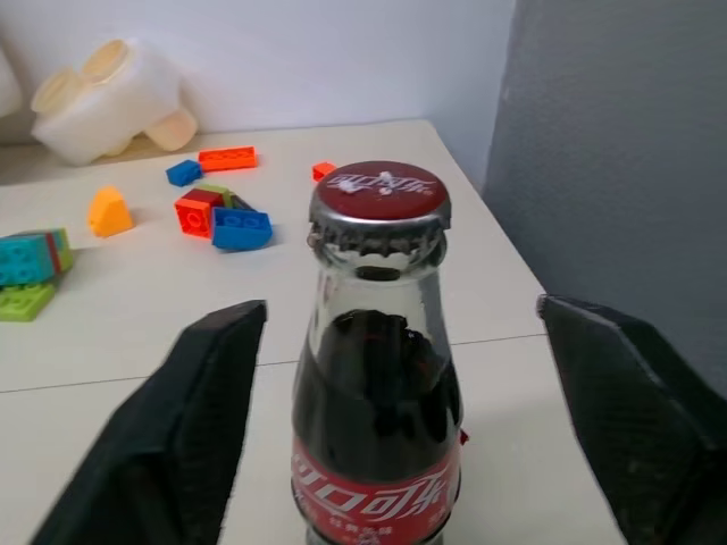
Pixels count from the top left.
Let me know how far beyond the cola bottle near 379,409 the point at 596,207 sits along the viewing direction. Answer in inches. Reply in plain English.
The point at 596,207 sits 14 inches further back.
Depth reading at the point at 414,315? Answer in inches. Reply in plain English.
Maybe 4 inches.
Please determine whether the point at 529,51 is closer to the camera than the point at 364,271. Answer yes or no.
no
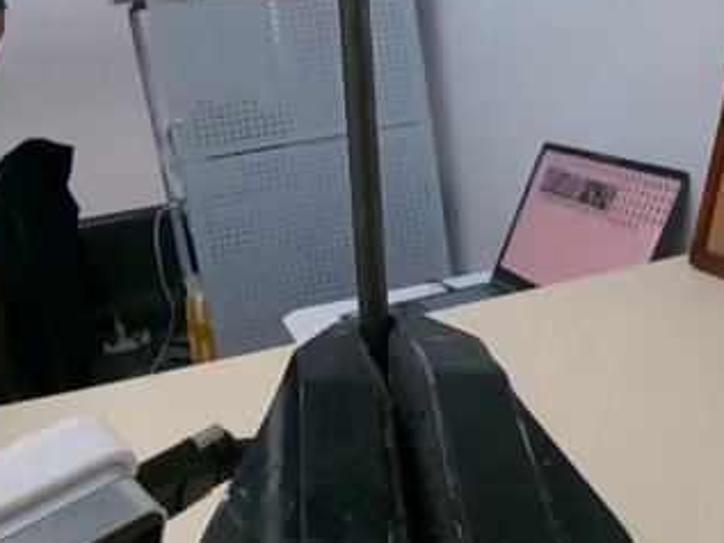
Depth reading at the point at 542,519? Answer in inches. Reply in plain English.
Maybe 3 inches.
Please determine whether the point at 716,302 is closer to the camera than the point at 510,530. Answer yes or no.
no
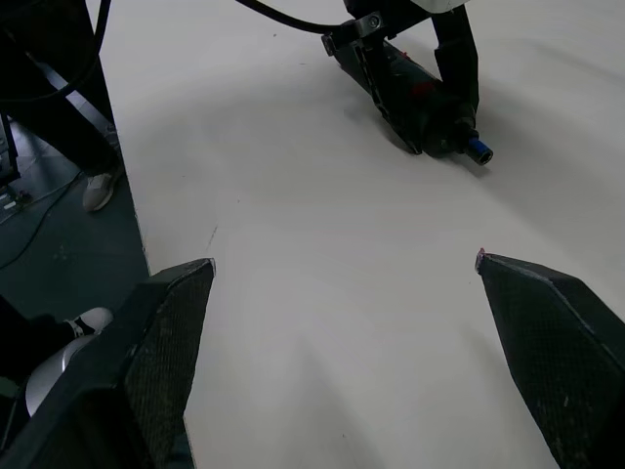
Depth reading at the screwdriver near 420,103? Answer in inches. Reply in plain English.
Maybe 9 inches.
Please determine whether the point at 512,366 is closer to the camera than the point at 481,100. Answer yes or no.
yes
